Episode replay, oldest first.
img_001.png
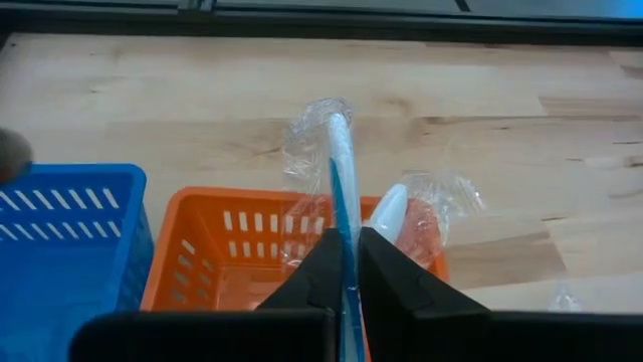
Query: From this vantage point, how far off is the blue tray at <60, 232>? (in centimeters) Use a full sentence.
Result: The blue tray at <60, 232> has a depth from the camera of 16.1 centimetres.
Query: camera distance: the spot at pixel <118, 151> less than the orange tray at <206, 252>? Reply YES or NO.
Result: NO.
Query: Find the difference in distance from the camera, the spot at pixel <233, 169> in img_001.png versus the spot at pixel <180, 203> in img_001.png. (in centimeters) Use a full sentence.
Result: The distance from the camera to the spot at pixel <233, 169> in img_001.png minus the distance to the spot at pixel <180, 203> in img_001.png comes out to 8.1 centimetres.
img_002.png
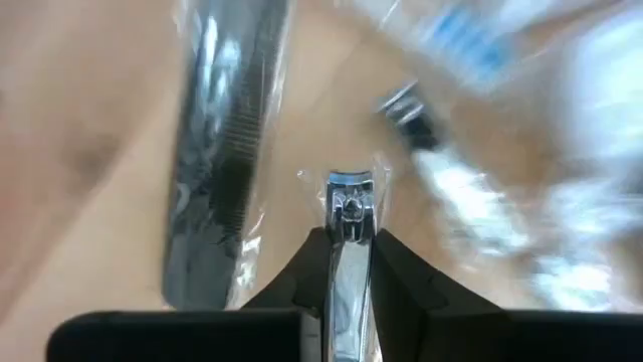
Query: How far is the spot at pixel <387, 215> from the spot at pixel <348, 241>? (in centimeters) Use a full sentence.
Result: From the spot at pixel <387, 215> to the spot at pixel <348, 241> it is 3.5 centimetres.
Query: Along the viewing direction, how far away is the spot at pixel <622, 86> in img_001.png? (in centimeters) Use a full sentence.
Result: Along the camera's viewing axis, the spot at pixel <622, 86> in img_001.png is 30.5 centimetres out.
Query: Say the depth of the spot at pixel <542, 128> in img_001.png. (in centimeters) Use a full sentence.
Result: The camera sees the spot at pixel <542, 128> in img_001.png at a depth of 26.3 centimetres.
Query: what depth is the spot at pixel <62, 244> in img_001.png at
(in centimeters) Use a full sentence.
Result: From where the picture was taken, the spot at pixel <62, 244> in img_001.png is about 16.8 centimetres away.
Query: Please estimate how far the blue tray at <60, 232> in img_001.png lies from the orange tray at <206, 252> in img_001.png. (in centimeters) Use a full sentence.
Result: In the real scene, the blue tray at <60, 232> in img_001.png and the orange tray at <206, 252> in img_001.png are separated by 7.8 centimetres, point to point.
